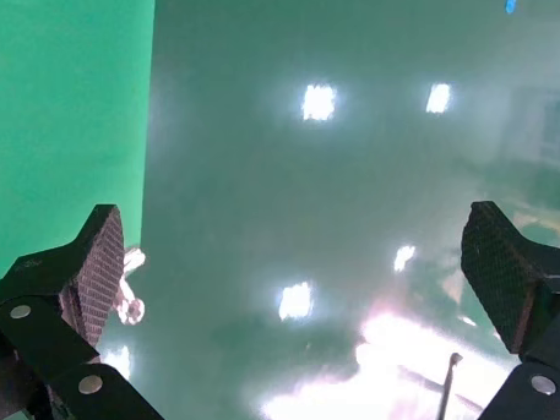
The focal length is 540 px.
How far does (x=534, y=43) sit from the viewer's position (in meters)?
0.91

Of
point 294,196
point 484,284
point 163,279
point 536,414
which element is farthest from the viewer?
point 294,196

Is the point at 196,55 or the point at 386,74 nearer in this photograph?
the point at 196,55

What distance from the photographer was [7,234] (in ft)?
1.33

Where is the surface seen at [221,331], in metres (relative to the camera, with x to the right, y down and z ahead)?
(-0.067, 0.136, 0.605)

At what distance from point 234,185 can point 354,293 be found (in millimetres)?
306

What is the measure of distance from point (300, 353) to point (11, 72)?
0.51 meters

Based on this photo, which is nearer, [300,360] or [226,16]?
[226,16]

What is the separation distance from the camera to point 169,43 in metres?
0.44

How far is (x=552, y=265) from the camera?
0.12 meters

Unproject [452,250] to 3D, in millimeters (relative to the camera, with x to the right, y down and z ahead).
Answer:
(299, 70, 941)

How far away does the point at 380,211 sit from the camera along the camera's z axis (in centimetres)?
74.5

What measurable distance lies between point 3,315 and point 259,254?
510 millimetres

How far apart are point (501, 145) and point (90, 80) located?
0.75m

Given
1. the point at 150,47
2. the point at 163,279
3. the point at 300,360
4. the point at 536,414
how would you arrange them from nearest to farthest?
the point at 536,414
the point at 150,47
the point at 163,279
the point at 300,360

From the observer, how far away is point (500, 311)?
0.13 meters

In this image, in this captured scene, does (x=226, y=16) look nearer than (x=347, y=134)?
Yes

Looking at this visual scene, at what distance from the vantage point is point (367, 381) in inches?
34.62

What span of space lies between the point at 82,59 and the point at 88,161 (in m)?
0.08

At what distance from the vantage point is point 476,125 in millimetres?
854

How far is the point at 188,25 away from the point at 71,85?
0.11 metres

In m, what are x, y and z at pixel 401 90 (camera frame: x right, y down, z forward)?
(0.155, -0.155, 0.688)

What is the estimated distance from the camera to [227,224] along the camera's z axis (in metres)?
0.56
